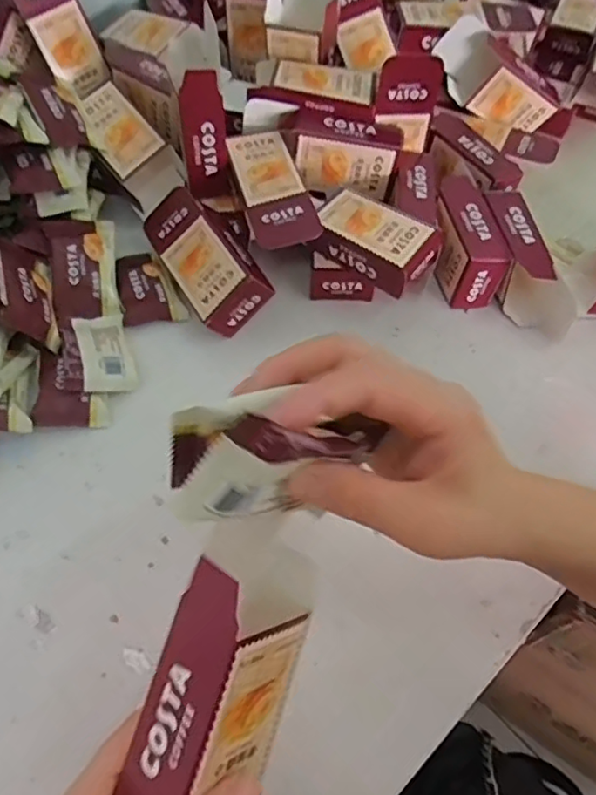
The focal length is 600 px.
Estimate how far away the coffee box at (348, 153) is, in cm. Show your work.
Edges: (278, 125), (399, 152)
True span: about 11.2 cm
Span in the image = sqrt((399 - 278)^2 + (152 - 125)^2) = 124 px
Depth = focal length * true span / span in the image = 600 * 11.2 / 124 = 54.2 cm
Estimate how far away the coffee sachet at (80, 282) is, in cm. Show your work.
Edges: (61, 221), (70, 328)
True span: about 8.8 cm
Span in the image = sqrt((70 - 61)^2 + (328 - 221)^2) = 107 px
Depth = focal length * true span / span in the image = 600 * 8.8 / 107 = 49.3 cm
